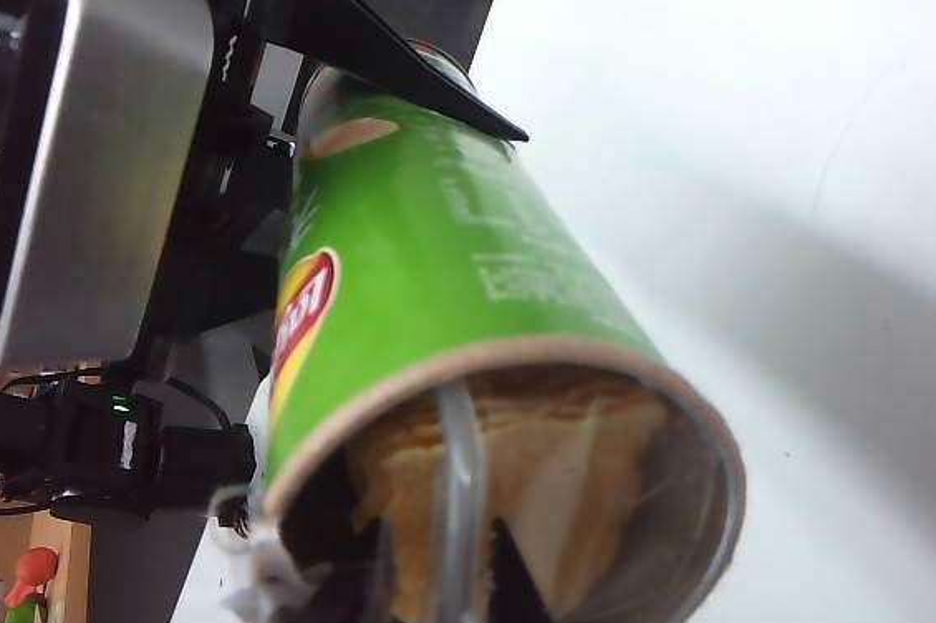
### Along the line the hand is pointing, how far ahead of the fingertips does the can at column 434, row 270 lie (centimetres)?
3.7

